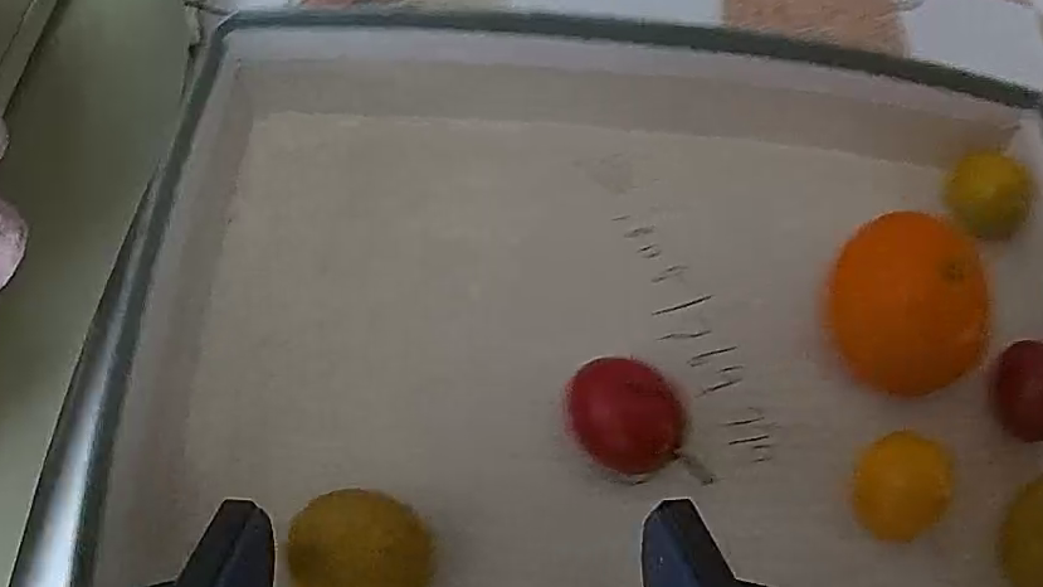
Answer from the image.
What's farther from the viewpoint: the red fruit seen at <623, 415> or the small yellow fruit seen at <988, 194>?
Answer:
the small yellow fruit
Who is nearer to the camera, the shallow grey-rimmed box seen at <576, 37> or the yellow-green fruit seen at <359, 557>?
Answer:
Should be the yellow-green fruit.
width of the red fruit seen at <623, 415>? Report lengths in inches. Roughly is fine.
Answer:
Around 1 inch across.
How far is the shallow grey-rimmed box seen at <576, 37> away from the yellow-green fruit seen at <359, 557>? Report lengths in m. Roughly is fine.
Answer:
Looks like 0.12 metres.
